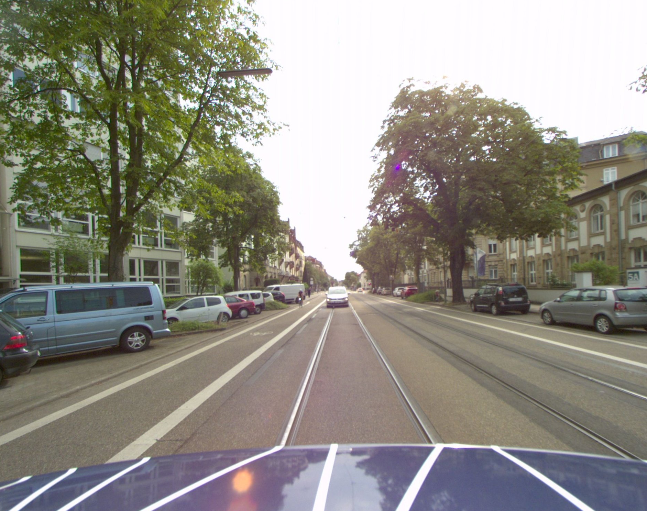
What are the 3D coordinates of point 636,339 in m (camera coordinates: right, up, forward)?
(9.00, -2.39, 8.45)

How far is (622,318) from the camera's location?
8465mm

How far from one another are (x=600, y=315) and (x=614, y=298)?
63 centimetres

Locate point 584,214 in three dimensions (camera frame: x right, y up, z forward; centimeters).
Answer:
(2004, 308, 2370)

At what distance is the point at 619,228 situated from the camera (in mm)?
20531

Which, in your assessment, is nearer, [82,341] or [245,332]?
[82,341]

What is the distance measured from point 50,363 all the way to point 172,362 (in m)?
3.60

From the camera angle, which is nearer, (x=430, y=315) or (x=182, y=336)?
(x=182, y=336)

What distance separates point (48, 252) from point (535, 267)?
125 feet

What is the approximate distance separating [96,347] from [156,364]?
177 cm

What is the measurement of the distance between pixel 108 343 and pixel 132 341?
20.8 inches

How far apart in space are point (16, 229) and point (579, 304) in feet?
83.3

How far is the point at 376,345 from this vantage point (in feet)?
28.0

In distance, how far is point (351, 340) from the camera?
9.54 metres

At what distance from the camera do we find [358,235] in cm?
7070

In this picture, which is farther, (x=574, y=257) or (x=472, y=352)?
(x=574, y=257)

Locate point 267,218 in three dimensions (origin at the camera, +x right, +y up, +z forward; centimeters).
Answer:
(-402, 263, 2345)

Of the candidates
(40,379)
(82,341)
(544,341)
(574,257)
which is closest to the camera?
(40,379)

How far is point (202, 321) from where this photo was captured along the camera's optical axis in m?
14.5

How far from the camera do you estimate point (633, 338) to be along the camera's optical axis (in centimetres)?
851

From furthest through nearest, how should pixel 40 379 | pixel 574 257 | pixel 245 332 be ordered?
pixel 574 257, pixel 245 332, pixel 40 379

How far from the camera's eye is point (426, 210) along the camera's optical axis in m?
24.8

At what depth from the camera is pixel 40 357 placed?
23.7 ft
